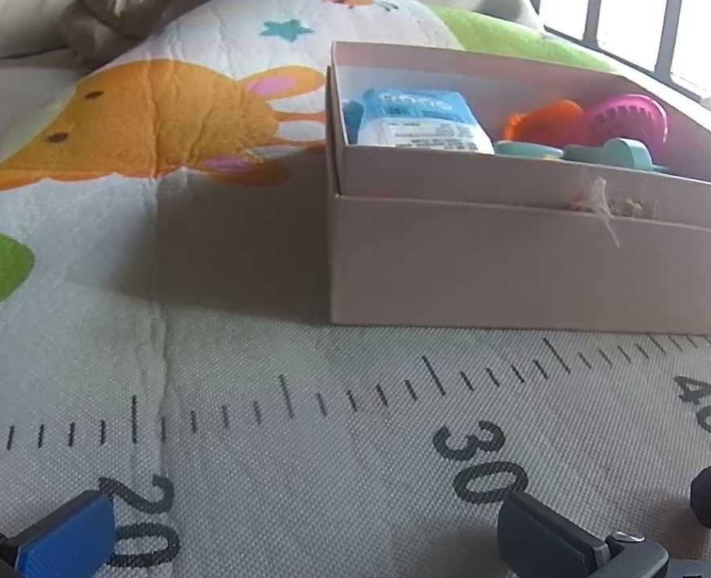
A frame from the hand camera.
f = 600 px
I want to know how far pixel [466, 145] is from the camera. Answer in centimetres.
27.4
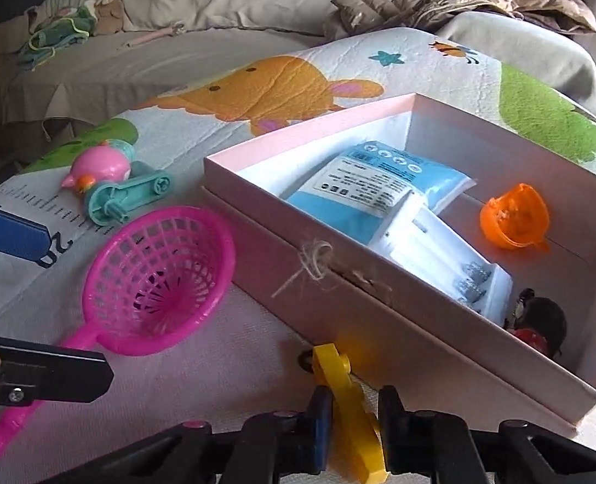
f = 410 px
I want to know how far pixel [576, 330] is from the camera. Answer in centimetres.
19.6
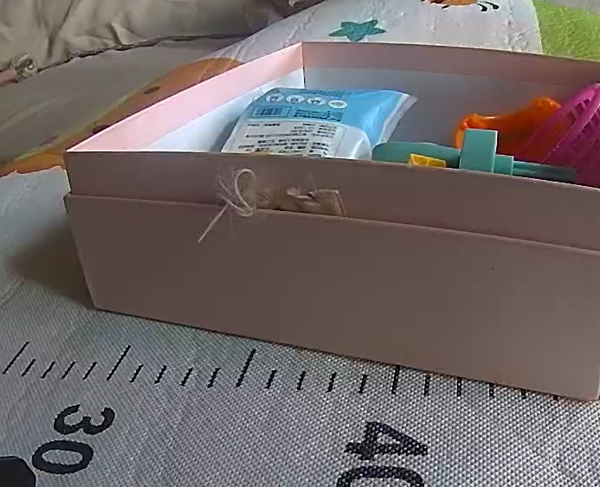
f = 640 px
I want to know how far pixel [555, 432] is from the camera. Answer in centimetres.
16.9
